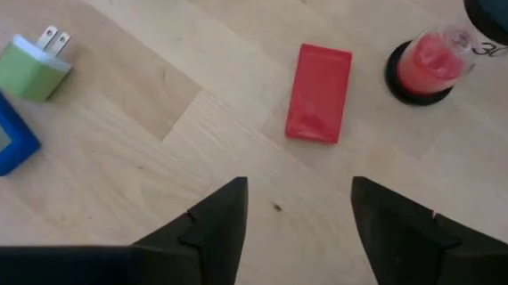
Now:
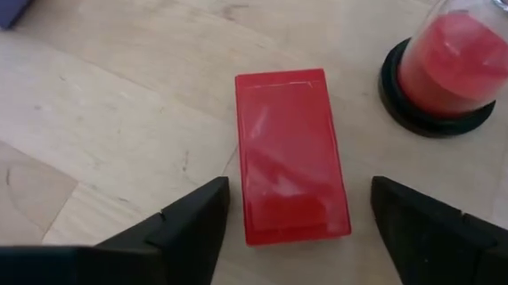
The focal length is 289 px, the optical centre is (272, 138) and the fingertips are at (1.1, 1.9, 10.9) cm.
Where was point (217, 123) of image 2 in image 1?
[284, 70]
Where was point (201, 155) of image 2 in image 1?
[272, 88]
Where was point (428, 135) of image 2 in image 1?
[404, 102]
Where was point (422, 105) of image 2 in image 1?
[404, 84]
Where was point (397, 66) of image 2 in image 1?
[399, 58]
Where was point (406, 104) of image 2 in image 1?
[396, 82]
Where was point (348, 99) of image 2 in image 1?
[364, 71]
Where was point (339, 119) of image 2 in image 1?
[353, 82]
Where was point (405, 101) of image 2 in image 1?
[396, 80]
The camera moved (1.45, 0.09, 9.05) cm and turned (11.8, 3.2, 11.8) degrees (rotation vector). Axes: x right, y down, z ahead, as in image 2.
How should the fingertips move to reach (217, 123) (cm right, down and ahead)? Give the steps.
In image 1: (284, 70)
Lens distortion: small
With the camera's turn undone = (284, 70) rotated by (-11.8, -3.2, -11.8) degrees = (260, 131)
Shift in x = 260 - 217 = 43 px
Pixels from centre = 260 - 272 = -12 px
Depth = (focal length * move right - pixels from centre * move ahead) / shift = (289 * 1.45 - (-12) * 9.05) / 43 = (419.05 - (-108.6)) / 43 = 527.65 / 43 = 12.3 cm
Right of the camera = (x - centre x) * depth / focal length = (217 - 272) * 12.3 / 289 = -2.3 cm
Down from the camera = (y - centre y) * depth / focal length = (123 - 138) * 12.3 / 289 = -0.6 cm
Offset = (right, down, depth) - fingertips = (-2.3, -0.6, 12.3) - (1.1, 1.9, 10.9) = (-3.4, -2.5, 1.4) cm
Between the fingers? no
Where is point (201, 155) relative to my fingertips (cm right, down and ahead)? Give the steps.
In image 1: (272, 88)
Lens distortion: small
With the camera's turn undone = (272, 88) rotated by (-11.8, -3.2, -11.8) degrees = (252, 150)
Shift in x = 252 - 201 = 51 px
Pixels from centre = 252 - 272 = -20 px
Depth = (focal length * move right - pixels from centre * move ahead) / shift = (289 * 1.45 - (-20) * 9.05) / 51 = (419.05 - (-181)) / 51 = 600.05 / 51 = 11.8 cm
Right of the camera = (x - centre x) * depth / focal length = (201 - 272) * 11.8 / 289 = -2.9 cm
Down from the camera = (y - centre y) * depth / focal length = (155 - 138) * 11.8 / 289 = 0.7 cm
Offset = (right, down, depth) - fingertips = (-2.9, 0.7, 11.8) - (1.1, 1.9, 10.9) = (-4.0, -1.2, 0.9) cm
Between the fingers? maybe
